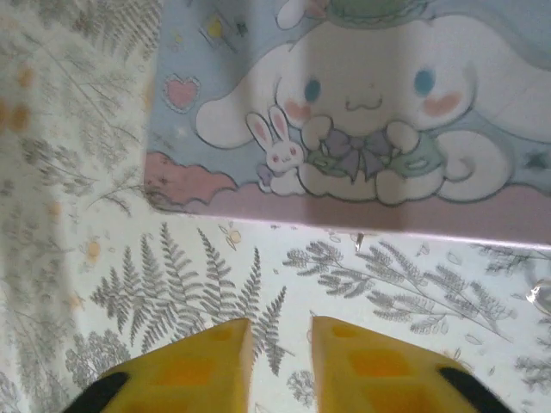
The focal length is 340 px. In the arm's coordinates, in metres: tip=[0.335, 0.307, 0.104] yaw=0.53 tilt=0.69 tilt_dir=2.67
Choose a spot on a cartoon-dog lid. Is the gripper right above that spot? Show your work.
Cartoon-dog lid: at (362, 112)
Spot straight below the gripper: (351, 293)
Offset right in the picture ≈ 0.022 m
Offset up in the picture ≈ 0.066 m
Picture right, in the arm's axes = (cos(yaw), sin(yaw)) = (cos(0.53), sin(0.53)) = (0.863, 0.506)
Picture up, in the arm's axes = (-sin(yaw), cos(yaw)) = (-0.506, 0.863)
Move = offset right * picture right + offset up * picture up = 0.022 * (0.863, 0.506) + 0.066 * (-0.506, 0.863) = (-0.014, 0.068) m
Goal = tip + move = (0.335, 0.307) + (-0.014, 0.068) = (0.321, 0.375) m
Distance to move = sqrt((-0.014)^2 + 0.068^2) = 0.069 m
Lined up (within 0.02 m)? 0.069 >= 0.02, so no
